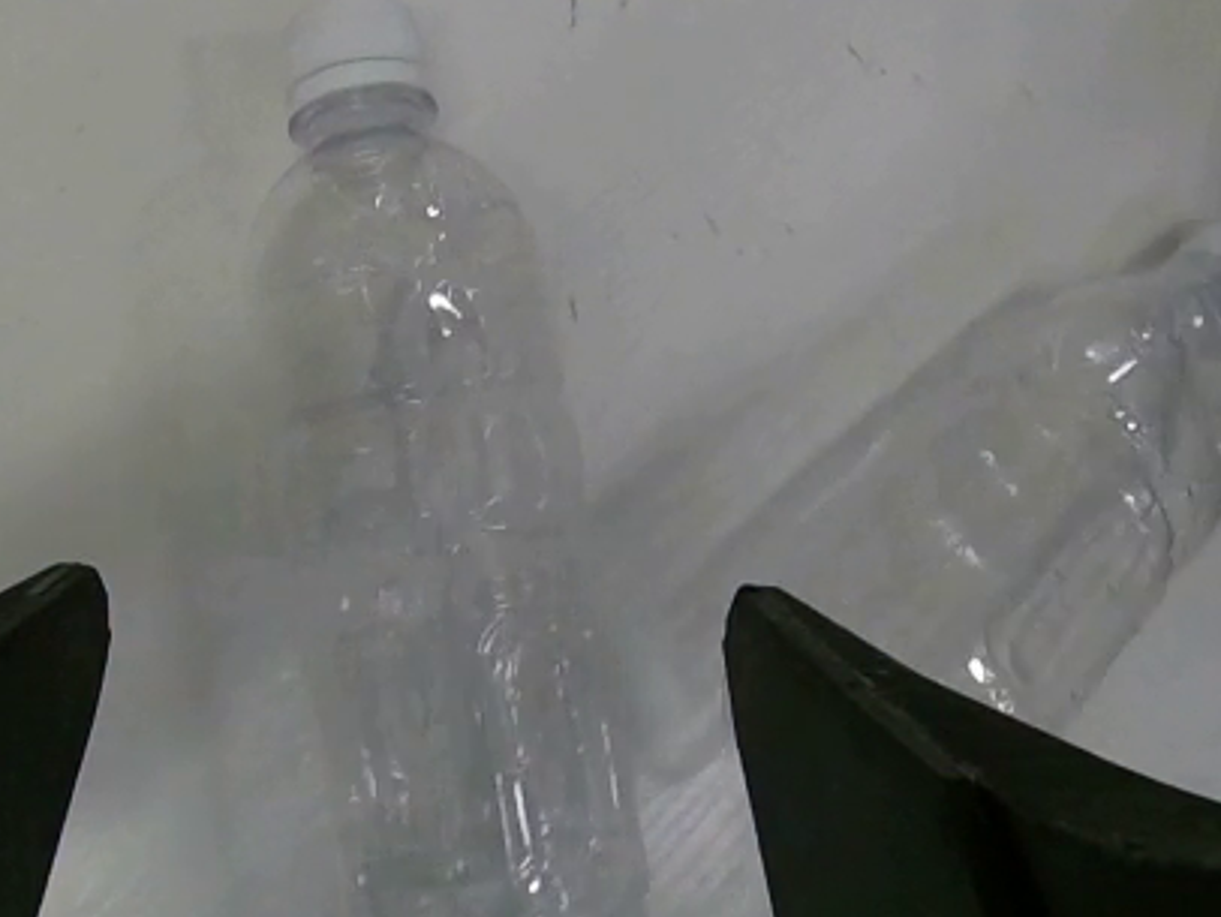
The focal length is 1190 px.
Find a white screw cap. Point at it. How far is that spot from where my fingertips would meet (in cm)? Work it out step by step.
Where the fingertips would meet: pixel (409, 603), depth ≈ 14.9 cm
White screw cap: pixel (353, 40), depth ≈ 24.6 cm
Forward = object depth - fingertip depth = 24.6 - 14.9 = 9.7 cm
Right of the fingertips ≈ -1.6 cm
Down from the fingertips ≈ -10.6 cm
Total distance = √(forward² + right² + down²) = √(9.7² + (-1.6)² + (-10.6)²) = 14.5 cm
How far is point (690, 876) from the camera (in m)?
0.286
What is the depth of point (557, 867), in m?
0.278
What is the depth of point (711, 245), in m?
0.309
